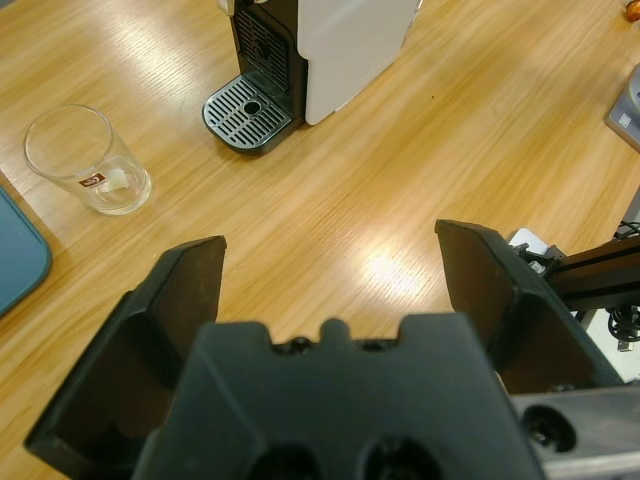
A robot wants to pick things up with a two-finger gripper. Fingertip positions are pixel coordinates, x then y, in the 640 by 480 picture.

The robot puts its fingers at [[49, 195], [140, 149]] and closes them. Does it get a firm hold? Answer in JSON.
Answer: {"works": true}

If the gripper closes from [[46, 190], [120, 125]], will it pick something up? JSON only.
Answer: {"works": true}

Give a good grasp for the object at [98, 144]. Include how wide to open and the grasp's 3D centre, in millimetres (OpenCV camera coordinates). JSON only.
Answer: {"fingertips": [[44, 190], [125, 126]], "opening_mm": 90, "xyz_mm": [-220, -93, 268]}

